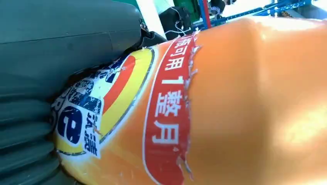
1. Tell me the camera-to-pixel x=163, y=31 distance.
76.0 cm
